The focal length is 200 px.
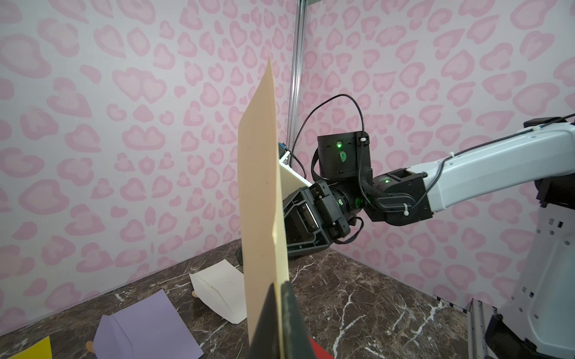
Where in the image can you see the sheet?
[259,198]

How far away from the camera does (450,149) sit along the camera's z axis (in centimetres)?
61.5

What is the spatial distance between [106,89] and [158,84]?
0.116 m

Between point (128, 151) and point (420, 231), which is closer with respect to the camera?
point (128, 151)

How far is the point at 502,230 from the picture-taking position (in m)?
0.555

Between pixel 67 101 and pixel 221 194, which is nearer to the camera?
pixel 67 101

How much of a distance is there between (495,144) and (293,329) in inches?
13.80

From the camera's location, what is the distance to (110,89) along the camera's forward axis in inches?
18.64

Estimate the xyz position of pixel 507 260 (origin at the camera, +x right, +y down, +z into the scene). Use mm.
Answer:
(625, 211, 554)

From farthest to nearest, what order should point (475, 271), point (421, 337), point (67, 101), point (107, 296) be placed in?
point (475, 271), point (107, 296), point (421, 337), point (67, 101)

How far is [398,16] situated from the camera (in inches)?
26.04

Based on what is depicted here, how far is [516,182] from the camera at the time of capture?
24.9 cm

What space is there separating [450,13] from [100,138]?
99.3cm

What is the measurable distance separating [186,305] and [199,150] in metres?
0.413

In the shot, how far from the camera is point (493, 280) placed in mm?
576

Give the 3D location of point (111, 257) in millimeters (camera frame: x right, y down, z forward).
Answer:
(-446, 193, 530)

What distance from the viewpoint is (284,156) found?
26.0cm

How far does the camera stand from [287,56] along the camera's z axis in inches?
33.96
